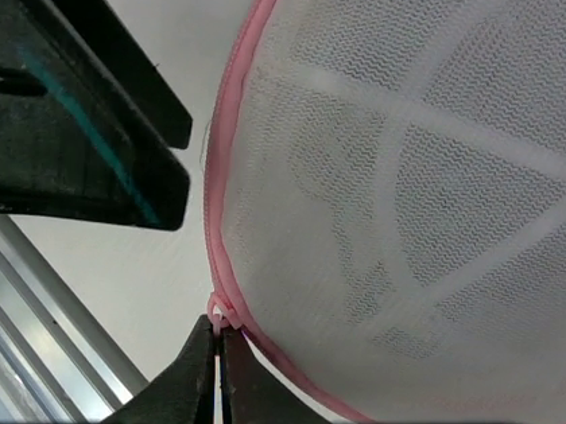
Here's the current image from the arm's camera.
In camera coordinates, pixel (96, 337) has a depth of 12.4in.
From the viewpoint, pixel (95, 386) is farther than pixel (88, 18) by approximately 5.4in.
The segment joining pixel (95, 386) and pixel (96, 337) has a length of 1.2in.
